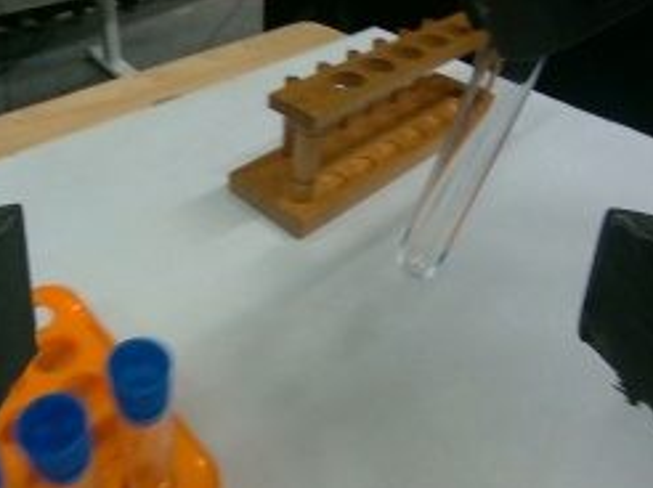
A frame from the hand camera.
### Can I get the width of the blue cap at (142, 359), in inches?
Roughly 0.5 inches

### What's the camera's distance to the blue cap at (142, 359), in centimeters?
Roughly 14.4 centimeters

